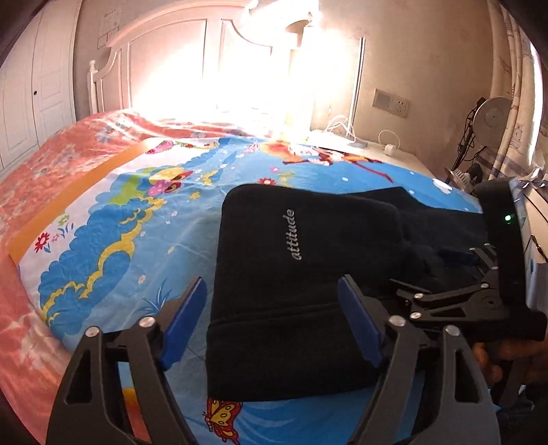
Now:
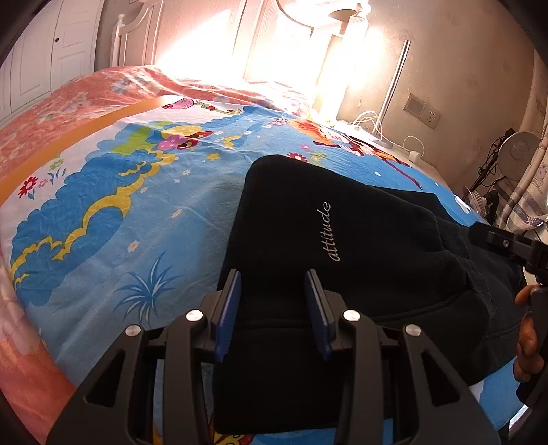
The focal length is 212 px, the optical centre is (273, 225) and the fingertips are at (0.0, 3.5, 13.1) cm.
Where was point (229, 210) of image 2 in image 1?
[211, 240]
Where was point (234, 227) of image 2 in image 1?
[218, 253]
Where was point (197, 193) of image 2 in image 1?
[185, 230]
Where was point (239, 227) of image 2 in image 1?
[220, 252]
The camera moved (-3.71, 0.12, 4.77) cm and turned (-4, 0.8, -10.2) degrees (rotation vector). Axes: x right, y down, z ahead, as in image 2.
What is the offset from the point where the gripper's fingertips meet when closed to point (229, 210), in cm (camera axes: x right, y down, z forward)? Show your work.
In image 1: (211, 240)
Lens distortion: too large to triangulate
Depth by eye ≈ 19.8 cm
Right of the camera = (x - centre x) · depth / focal length = (229 - 273) · 19.8 / 212 = -4.1 cm
Down from the camera = (y - centre y) · depth / focal length = (210 - 225) · 19.8 / 212 = -1.4 cm
From the fingertips = (right, down, depth) - fingertips = (-4.1, -1.4, 19.8) - (0.0, 3.5, 13.1) = (-4.1, -4.9, 6.7) cm
Would the fingertips close on that exact spot? no
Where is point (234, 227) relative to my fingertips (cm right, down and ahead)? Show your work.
In image 1: (218, 253)
Lens distortion: too large to triangulate
Depth by eye ≈ 14.8 cm
Right of the camera = (x - centre x) · depth / focal length = (234 - 273) · 14.8 / 212 = -2.7 cm
Down from the camera = (y - centre y) · depth / focal length = (227 - 225) · 14.8 / 212 = 0.1 cm
From the fingertips = (right, down, depth) - fingertips = (-2.7, 0.1, 14.8) - (0.0, 3.5, 13.1) = (-2.7, -3.4, 1.7) cm
Would the fingertips close on that exact spot? no
